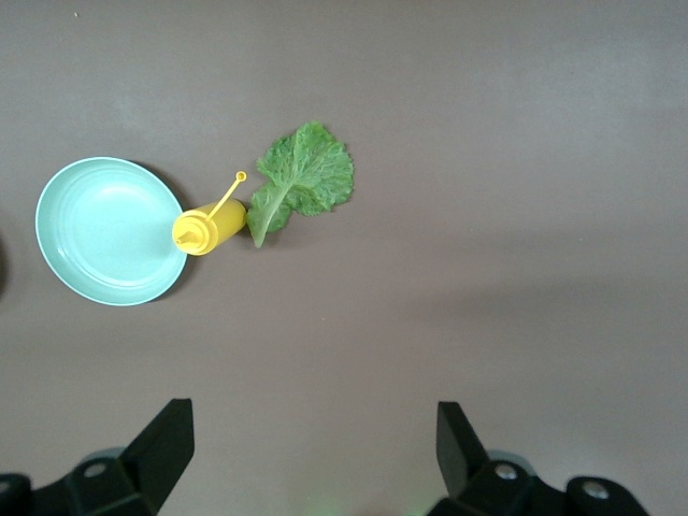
[INFO] claw alignment to the yellow squeeze bottle: left 0.134 metres, up 0.061 metres
[INFO] in-plane offset from the gripper's centerline to the leaf: left 0.037 metres, up 0.136 metres
[INFO] jaw tips to the leaf forward along the approach axis: 0.391 metres
[INFO] axial distance tip to the yellow squeeze bottle: 0.267 metres
